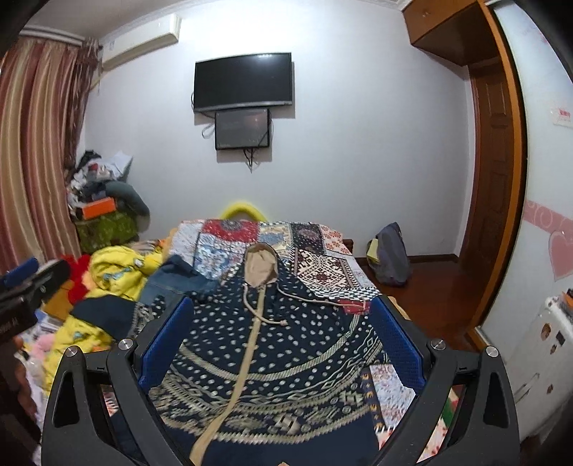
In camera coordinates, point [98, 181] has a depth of 124 cm.
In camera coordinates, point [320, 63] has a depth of 125 cm.
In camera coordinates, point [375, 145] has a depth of 147 cm.
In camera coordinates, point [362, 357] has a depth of 34 cm.
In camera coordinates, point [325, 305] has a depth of 49 cm.
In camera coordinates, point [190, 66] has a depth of 126 cm.
